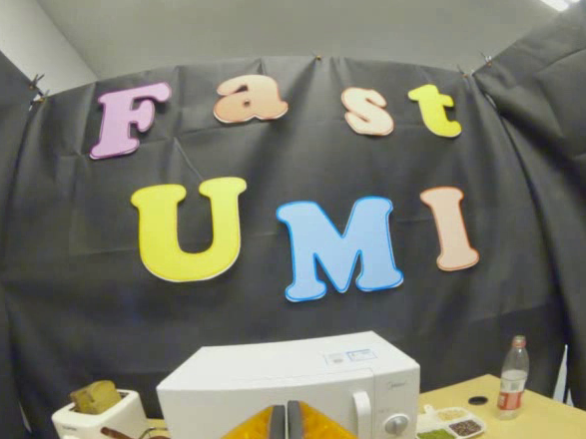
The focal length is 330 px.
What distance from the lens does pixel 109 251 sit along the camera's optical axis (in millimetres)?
826

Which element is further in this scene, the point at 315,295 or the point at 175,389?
the point at 315,295

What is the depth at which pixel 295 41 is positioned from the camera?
228.4 cm

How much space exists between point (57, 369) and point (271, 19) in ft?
9.108

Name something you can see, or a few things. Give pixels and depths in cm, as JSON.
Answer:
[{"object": "plastic bottle", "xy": [513, 378], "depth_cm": 49.7}, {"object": "white toaster", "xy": [91, 427], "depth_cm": 37.4}, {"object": "white microwave", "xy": [287, 380], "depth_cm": 44.3}]

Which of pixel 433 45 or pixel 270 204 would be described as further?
pixel 433 45

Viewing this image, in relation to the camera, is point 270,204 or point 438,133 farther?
point 438,133

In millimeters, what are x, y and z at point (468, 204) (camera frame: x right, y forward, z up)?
(641, 1046, 84)

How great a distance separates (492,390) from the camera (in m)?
0.651

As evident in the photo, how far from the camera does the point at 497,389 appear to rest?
0.649m

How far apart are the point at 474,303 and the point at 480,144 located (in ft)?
2.429

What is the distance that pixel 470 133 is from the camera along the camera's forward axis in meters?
1.164

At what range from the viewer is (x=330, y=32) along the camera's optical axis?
2146 millimetres

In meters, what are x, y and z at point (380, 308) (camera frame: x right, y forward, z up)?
(0.268, 0.899, -0.298)

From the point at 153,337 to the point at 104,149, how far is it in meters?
0.768

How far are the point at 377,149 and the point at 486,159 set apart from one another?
1.608 ft

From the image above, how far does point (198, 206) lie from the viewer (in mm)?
937

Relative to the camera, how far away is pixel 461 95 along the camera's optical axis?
124.6 centimetres
